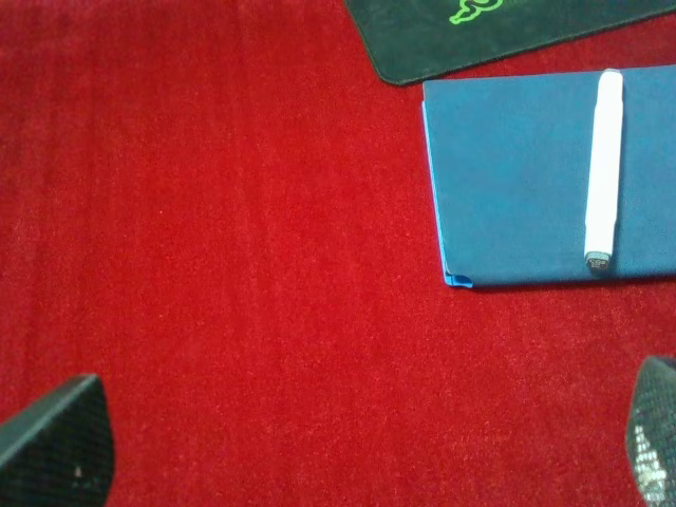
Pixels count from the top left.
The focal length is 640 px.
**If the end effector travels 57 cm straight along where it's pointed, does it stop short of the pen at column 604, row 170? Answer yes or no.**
No.

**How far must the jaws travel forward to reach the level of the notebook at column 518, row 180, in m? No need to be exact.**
0.29

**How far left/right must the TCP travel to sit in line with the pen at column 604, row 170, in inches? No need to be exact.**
6 to the right

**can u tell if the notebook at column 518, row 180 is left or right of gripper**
right

